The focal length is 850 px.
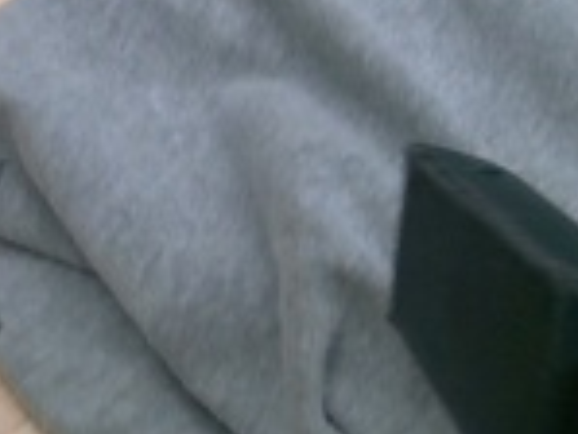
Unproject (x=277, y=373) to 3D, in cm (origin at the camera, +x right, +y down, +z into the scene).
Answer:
(-0.3, 2.8, 15.3)

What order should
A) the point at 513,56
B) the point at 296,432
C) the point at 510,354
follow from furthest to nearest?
1. the point at 513,56
2. the point at 296,432
3. the point at 510,354

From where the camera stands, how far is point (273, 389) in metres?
0.152

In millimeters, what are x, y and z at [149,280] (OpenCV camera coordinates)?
(-25, 12, 152)

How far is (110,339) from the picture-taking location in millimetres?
159

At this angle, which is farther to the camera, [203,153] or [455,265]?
[203,153]

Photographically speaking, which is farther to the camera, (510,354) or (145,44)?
(145,44)

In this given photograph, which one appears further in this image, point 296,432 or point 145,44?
point 145,44

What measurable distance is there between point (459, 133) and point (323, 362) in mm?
57

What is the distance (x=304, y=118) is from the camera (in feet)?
0.578

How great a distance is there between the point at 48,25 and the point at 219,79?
0.040 meters

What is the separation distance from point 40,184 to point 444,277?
0.300 feet

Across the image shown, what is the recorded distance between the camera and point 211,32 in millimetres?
186

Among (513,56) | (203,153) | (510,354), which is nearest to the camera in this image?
(510,354)

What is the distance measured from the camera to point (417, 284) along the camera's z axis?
0.103 m

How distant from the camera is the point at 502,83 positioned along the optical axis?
0.634ft

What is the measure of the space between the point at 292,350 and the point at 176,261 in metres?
0.026

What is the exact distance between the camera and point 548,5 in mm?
198

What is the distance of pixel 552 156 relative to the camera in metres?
0.187

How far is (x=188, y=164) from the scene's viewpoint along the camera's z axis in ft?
0.555

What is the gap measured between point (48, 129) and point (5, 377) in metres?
0.049

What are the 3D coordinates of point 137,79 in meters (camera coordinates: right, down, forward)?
(-0.033, -0.030, 0.180)
